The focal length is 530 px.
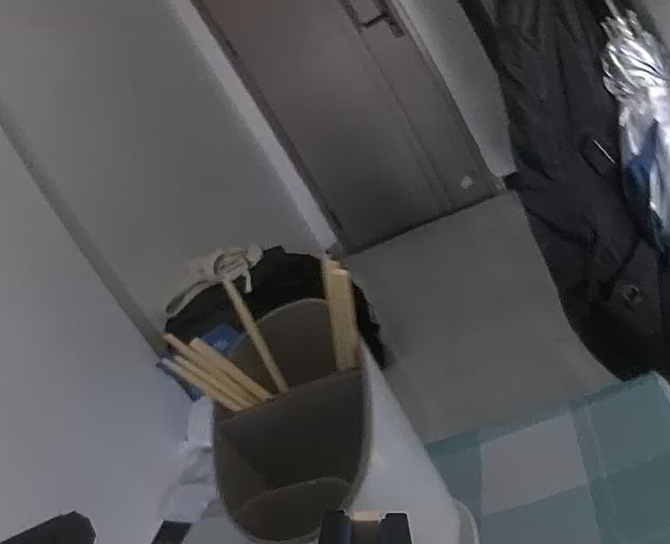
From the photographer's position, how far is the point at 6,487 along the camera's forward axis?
3.002ft

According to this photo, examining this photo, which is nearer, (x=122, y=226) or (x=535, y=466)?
(x=535, y=466)

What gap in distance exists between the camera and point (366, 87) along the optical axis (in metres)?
2.442

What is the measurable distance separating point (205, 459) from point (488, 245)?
126.2 cm

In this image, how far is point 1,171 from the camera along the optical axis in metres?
1.220

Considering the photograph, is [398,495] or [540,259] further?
[540,259]

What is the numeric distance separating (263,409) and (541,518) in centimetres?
18.2

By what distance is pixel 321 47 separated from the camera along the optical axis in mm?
2407

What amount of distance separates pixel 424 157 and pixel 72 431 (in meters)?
1.973

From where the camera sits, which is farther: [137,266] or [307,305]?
[137,266]

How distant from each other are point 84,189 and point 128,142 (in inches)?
13.20

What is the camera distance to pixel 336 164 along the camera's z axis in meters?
2.652

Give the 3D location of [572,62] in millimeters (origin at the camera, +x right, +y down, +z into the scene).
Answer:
(200, -195, 411)

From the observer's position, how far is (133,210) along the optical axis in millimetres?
1661

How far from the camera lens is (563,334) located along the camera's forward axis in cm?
119.0

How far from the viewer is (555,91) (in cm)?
41.9

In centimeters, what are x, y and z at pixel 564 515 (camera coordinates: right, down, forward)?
(13.9, 14.2, 27.4)
